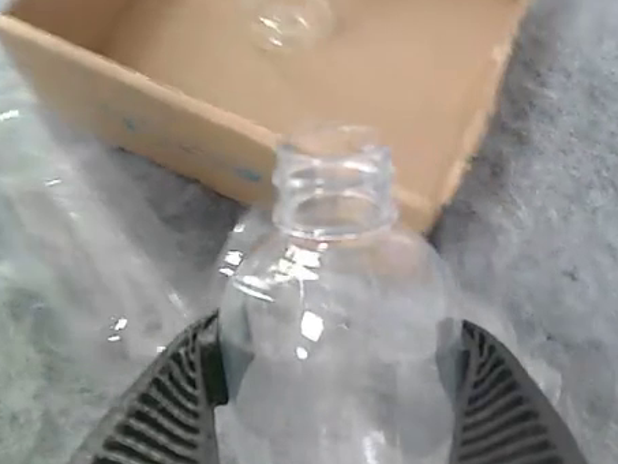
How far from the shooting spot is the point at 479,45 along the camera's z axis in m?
0.28

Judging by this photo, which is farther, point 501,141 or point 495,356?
point 501,141

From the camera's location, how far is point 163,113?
0.20 m

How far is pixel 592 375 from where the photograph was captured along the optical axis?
21.1 cm

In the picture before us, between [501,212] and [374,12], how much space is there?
0.374 ft

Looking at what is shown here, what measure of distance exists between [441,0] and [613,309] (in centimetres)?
16.2

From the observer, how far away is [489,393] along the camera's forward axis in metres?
0.10

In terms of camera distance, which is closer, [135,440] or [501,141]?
[135,440]

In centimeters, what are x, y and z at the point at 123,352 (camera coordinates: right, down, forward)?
(-6.3, 4.1, 21.7)

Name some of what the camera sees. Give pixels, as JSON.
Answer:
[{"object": "uncapped bottle", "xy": [332, 198]}]

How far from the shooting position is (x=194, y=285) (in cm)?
22.7

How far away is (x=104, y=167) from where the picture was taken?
0.25 metres

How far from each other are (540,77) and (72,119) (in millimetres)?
194

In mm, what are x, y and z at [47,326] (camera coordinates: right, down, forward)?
(-89, 33, 222)

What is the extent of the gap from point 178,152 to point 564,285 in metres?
0.15

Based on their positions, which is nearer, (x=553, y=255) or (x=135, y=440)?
(x=135, y=440)

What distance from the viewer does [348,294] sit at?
11.6 cm

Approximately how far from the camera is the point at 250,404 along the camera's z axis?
0.12 metres
